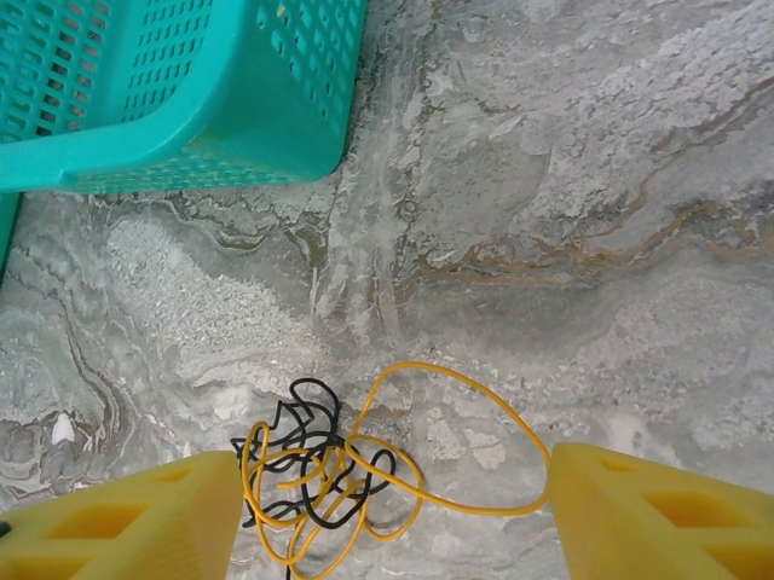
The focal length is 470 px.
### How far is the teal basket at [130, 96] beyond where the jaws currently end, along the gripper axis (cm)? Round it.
26 cm

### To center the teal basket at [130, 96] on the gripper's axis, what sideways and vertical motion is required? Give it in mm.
Left: 169 mm and up: 57 mm

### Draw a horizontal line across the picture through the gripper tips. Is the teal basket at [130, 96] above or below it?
Above

